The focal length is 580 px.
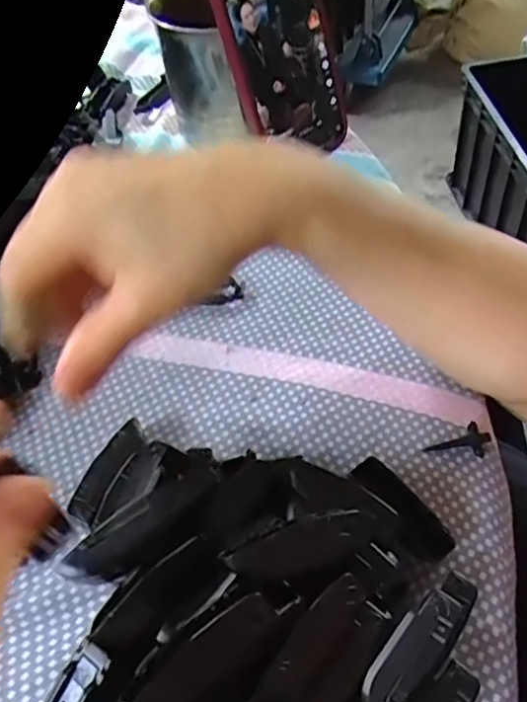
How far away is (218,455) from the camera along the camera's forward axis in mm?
294

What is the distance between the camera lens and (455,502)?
0.265 metres

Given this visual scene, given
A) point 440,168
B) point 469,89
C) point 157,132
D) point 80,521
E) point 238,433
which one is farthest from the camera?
point 440,168

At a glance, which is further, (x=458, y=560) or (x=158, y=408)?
(x=158, y=408)

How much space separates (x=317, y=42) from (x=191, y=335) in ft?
0.727

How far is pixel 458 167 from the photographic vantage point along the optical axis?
64.88 inches

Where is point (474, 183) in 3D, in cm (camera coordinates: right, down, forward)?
(54.2, -42.7, 149.1)

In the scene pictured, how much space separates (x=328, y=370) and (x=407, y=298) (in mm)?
76

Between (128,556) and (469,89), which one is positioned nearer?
(128,556)

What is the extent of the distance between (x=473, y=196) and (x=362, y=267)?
1.402 meters

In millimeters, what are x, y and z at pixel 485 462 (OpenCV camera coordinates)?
(108, 55, 275)

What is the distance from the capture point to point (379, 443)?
288mm

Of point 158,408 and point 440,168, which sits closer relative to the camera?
point 158,408

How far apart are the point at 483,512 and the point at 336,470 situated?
0.072 m

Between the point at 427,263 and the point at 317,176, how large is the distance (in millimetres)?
61

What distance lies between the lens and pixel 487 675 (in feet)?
0.717

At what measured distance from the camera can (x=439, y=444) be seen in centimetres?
28.3

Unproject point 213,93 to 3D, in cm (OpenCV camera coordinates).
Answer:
(-3.4, -18.2, 43.3)

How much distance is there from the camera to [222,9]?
1.207 ft

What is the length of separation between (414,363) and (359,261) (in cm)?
9.4

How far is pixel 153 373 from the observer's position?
331 mm

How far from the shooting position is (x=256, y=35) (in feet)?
1.246

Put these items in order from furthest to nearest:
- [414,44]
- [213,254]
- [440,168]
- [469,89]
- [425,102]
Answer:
1. [425,102]
2. [414,44]
3. [440,168]
4. [469,89]
5. [213,254]
